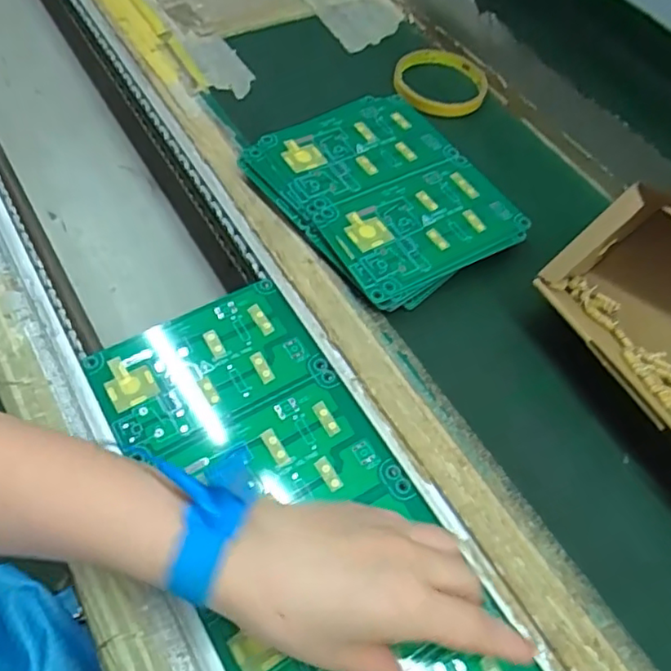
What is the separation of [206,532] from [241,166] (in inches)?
11.77

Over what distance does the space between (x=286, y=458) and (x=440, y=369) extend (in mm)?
119

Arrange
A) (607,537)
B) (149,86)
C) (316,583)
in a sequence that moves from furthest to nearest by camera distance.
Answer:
1. (149,86)
2. (607,537)
3. (316,583)

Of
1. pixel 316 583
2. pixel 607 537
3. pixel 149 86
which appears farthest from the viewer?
pixel 149 86

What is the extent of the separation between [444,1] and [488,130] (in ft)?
0.43

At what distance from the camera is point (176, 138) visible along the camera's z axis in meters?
0.50

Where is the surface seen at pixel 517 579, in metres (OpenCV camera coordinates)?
(0.099, 0.133, 0.326)

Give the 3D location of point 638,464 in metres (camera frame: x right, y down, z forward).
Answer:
(0.186, 0.079, 0.367)

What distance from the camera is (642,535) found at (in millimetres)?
349

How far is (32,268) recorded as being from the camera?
0.42 meters

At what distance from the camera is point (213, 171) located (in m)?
0.47

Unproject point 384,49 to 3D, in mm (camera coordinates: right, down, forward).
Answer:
(48, -275, 577)

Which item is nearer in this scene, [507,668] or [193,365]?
[507,668]

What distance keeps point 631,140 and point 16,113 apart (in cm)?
64.5

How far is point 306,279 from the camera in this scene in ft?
1.38

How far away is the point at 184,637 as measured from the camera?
29.8cm

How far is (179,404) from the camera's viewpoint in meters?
0.38

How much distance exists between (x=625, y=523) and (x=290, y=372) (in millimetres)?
222

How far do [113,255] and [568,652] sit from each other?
18.89 inches

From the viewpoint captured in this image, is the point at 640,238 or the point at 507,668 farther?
the point at 640,238

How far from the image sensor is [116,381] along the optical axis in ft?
1.24

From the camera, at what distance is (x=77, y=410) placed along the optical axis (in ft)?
1.17

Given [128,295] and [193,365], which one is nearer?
[193,365]
